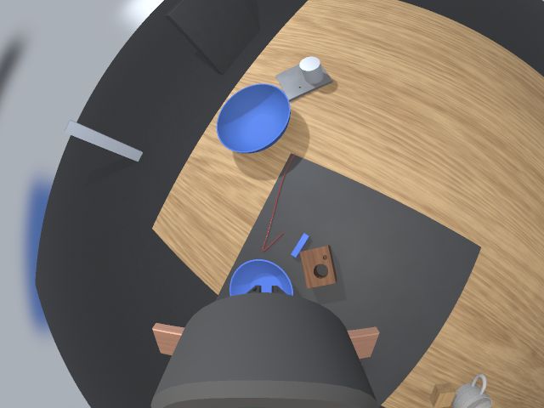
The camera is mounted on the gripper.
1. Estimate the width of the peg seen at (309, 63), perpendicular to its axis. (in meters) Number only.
0.049
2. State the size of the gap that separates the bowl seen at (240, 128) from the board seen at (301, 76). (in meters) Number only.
0.026
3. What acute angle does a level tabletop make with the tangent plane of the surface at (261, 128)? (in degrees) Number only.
0
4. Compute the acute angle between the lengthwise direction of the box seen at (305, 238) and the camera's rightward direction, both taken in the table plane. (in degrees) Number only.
57
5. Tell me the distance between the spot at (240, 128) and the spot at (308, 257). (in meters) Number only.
0.347
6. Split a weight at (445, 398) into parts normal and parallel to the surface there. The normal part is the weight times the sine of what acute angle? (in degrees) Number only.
89
